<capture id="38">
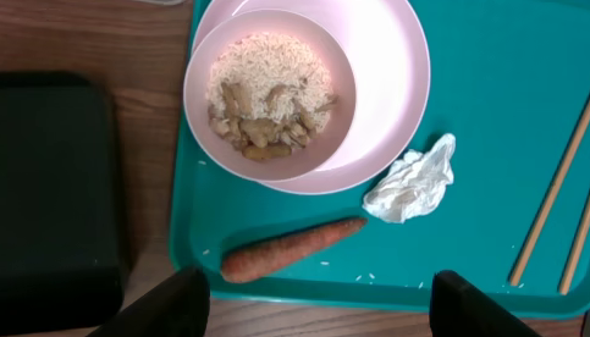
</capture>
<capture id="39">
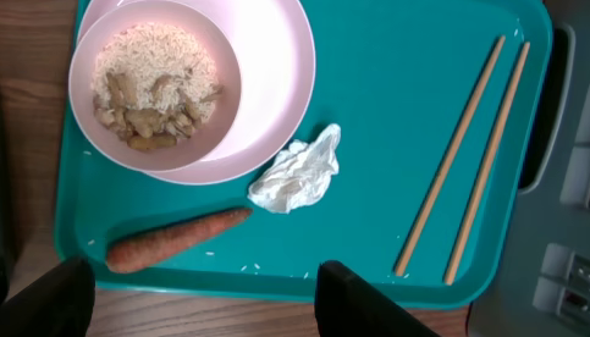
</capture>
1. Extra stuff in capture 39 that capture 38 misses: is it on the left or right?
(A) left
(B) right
B
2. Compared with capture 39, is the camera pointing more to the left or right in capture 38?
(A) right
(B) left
B
